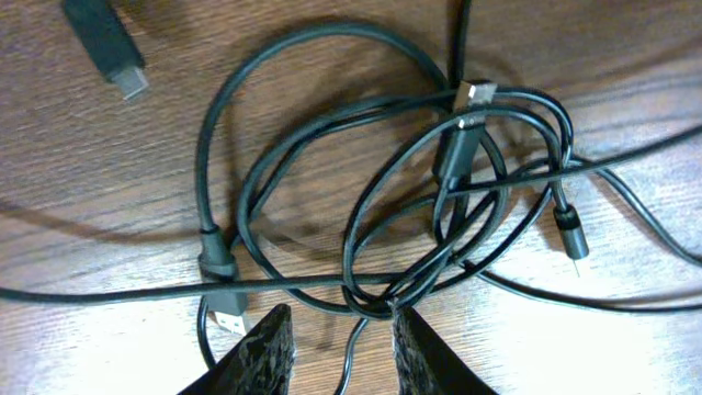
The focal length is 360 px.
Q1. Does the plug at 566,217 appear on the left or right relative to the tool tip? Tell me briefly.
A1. Compared with the jaws, the plug at 566,217 is off to the right.

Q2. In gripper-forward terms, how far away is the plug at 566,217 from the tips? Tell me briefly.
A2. The approach depth from the fingertips to the plug at 566,217 is about 4.8 centimeters.

